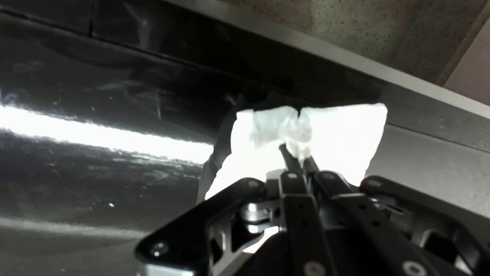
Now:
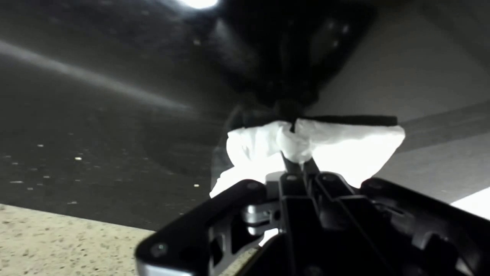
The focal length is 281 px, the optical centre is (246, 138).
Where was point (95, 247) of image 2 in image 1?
out of view
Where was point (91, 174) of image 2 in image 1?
out of view
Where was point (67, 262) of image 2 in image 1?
out of view
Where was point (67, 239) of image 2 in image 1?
out of view
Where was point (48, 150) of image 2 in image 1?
out of view
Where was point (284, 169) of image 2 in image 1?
moved
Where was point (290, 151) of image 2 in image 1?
moved
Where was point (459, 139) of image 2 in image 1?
hidden
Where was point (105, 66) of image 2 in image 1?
hidden
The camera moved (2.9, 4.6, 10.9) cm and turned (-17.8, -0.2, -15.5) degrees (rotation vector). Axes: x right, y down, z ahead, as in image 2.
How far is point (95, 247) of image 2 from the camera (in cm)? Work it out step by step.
Match in image 1: out of view, so can't triangulate
Estimated depth ≈ 25.6 cm
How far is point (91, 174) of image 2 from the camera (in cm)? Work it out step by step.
Match in image 1: out of view, so can't triangulate
Estimated depth ≈ 17.6 cm
